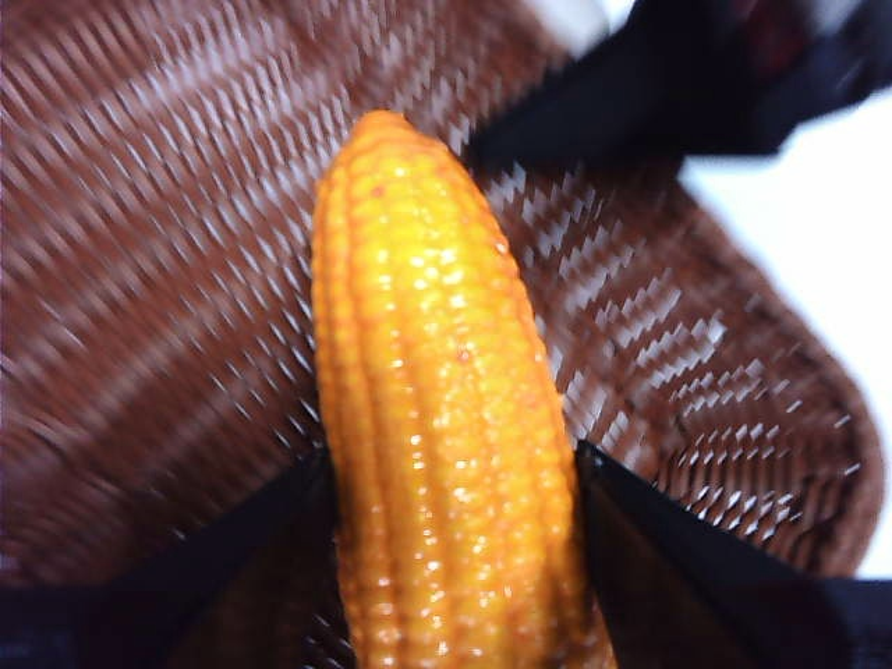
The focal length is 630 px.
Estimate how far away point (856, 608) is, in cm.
7.7
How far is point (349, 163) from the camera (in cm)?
16.8
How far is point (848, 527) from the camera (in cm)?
19.9
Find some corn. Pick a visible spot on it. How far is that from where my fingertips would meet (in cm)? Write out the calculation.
Where the fingertips would meet: at (456, 463), depth ≈ 13.3 cm
Corn: at (439, 404), depth ≈ 14.1 cm
Ahead = object depth - fingertip depth = 14.1 - 13.3 = 0.8 cm
Right of the fingertips ≈ -0.4 cm
Down from the fingertips ≈ -1.1 cm
Total distance = sqrt(ahead^2 + right^2 + down^2) = sqrt(0.8^2 + (-0.4)^2 + (-1.1)^2) = 1.4 cm
